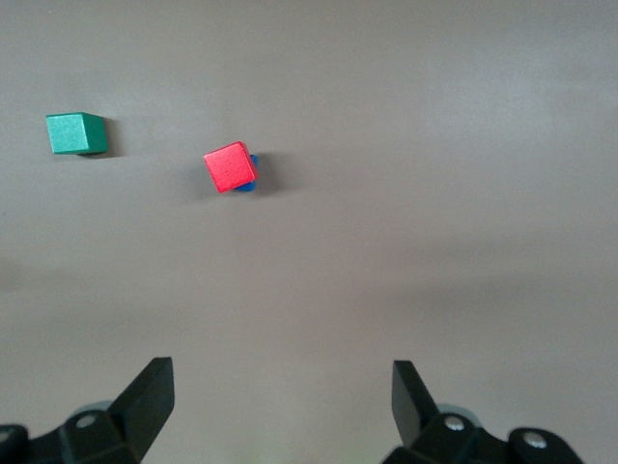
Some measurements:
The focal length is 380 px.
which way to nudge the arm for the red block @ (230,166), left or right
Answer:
left
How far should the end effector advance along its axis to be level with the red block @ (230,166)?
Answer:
30.4 cm
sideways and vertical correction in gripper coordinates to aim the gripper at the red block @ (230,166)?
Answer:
left 8.5 cm; up 10.6 cm
